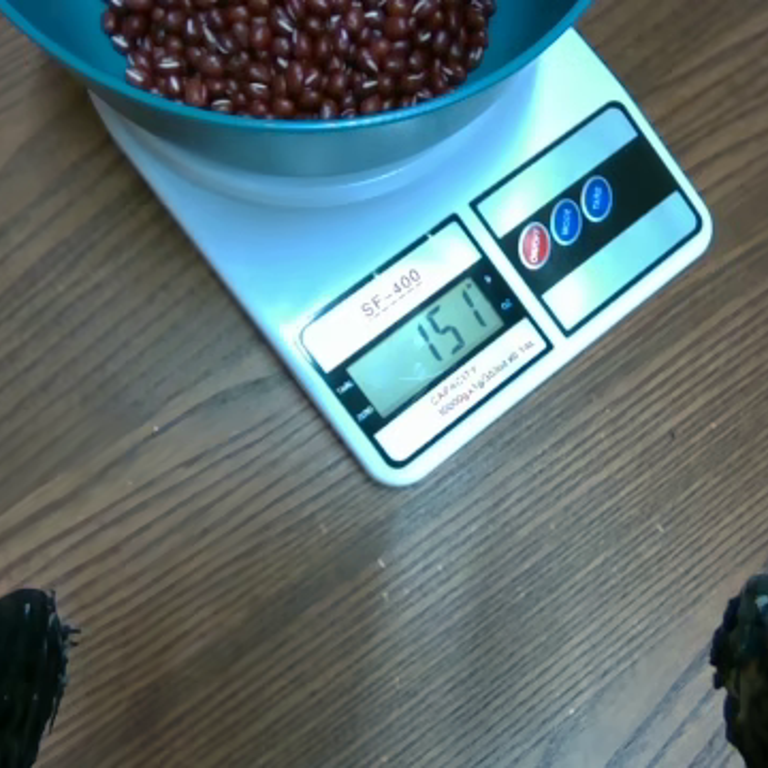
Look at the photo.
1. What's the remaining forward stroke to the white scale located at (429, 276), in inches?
6 inches
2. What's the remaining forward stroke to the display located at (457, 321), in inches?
6 inches
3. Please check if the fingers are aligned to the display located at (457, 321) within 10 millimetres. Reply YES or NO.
NO
